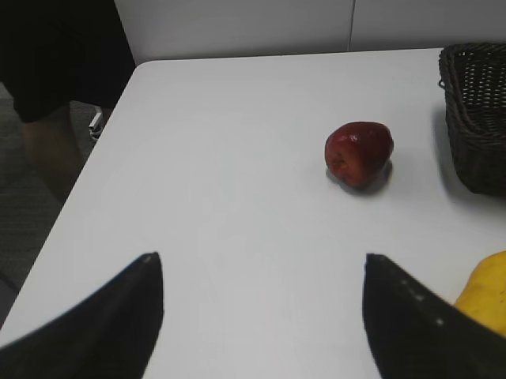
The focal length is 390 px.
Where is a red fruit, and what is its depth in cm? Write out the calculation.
Location: (359, 149)
Endpoints: (338, 177), (377, 122)
Size in pixels = √((377 − 338)² + (177 − 122)²) = 67 px
True size ≈ 7.5 cm
Depth = focal length × true size / size in pixels = 390 × 7.5 / 67 = 43.7 cm
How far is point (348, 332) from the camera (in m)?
0.348
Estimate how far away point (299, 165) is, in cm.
49.9
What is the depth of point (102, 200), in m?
0.484
